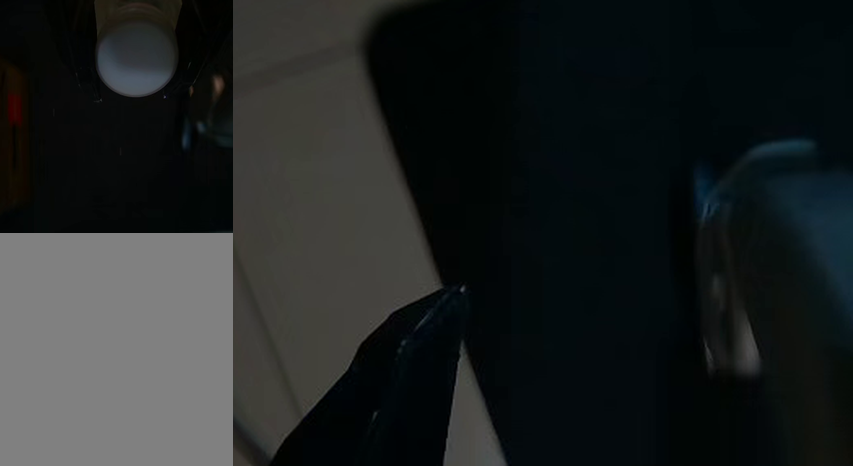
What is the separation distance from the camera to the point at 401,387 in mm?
83

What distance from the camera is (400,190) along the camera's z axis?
59.9 centimetres

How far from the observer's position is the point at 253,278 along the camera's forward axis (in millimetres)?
637

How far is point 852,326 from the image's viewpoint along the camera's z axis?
10.8cm

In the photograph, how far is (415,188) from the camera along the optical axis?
1.952ft

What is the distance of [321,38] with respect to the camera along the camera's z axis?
576 mm
